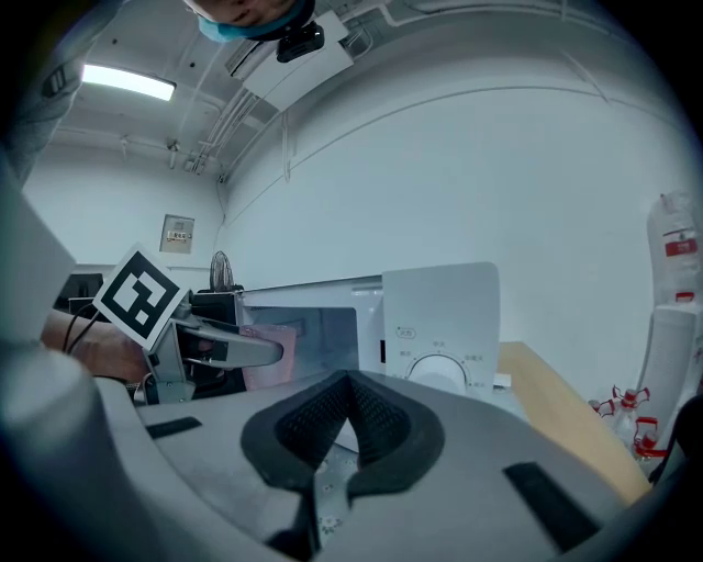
<question>between the surface at (211, 246) and the surface at (398, 310) which is further from camera</question>
<answer>the surface at (211, 246)</answer>
<question>Judging from the image, how far is the surface at (276, 176) from the surface at (225, 273)? Measure in centimetres.</question>
<answer>103.8 centimetres</answer>
<question>Could you check which is nearer to the camera, the surface at (382, 242) or the surface at (276, 176)?</question>
<answer>the surface at (382, 242)</answer>
<question>The surface at (225, 273): how much farther than the surface at (246, 303)? Measure in centimetres.</question>
<answer>83.0 centimetres</answer>
<question>Estimate the distance between the camera and the surface at (310, 190). Measure in centimetres.</question>
<answer>111.0 centimetres</answer>
